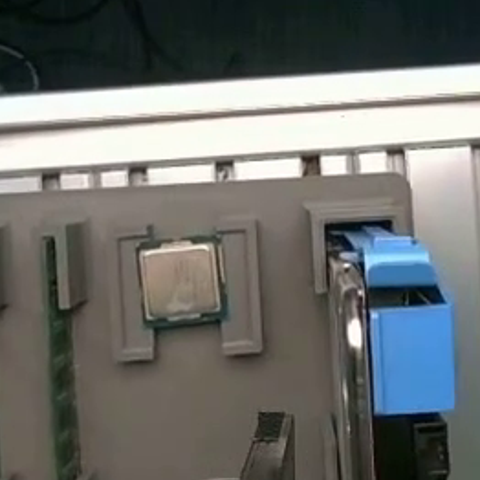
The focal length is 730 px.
If something is placed just right of the processor chip at 180,283 in the picture, is it on the side of the processor chip at 180,283 that faces the disk?
=> yes
To decrease the gap between the processor chip at 180,283 and the disk by moving only the processor chip at 180,283, do I sweep it right or left in the image?
=> right
If the only one of the processor chip at 180,283 and the disk left unmoved is the one nearest the lens, is the disk left unmoved?
=> yes
If a point cloud filter discards everything nearer than a cutoff distance, which of the processor chip at 180,283 or the disk could survive while the other is cut?
=> the processor chip
